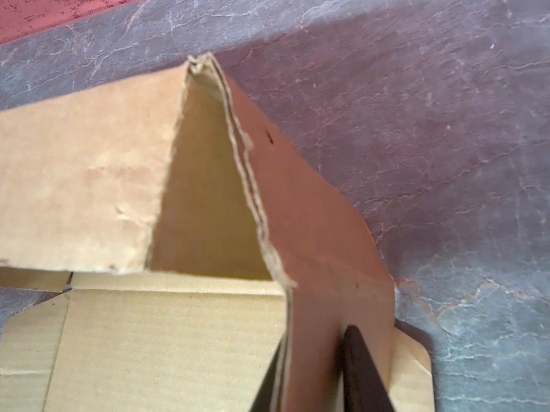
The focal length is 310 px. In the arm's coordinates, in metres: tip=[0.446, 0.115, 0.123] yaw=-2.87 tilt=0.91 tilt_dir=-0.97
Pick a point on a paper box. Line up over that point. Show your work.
Paper box: at (139, 179)
Where the gripper would land: (386, 326)
Error right in the image ≈ -0.024 m
Error up in the image ≈ 0.037 m
Image right, in the arm's axes = (cos(yaw), sin(yaw)) = (cos(-2.87), sin(-2.87)) = (-0.963, -0.268)
Image up, in the arm's axes = (-sin(yaw), cos(yaw)) = (0.268, -0.963)
Move = error right * image right + error up * image up = -0.024 * (-0.963, -0.268) + 0.037 * (0.268, -0.963) = (0.033, -0.029) m
Goal = tip + move = (0.446, 0.115) + (0.033, -0.029) = (0.479, 0.086) m
Distance to move = sqrt(0.033^2 + (-0.029)^2) = 0.044 m
Lined up to begin with (within 0.02 m)? 0.044 >= 0.02, so no
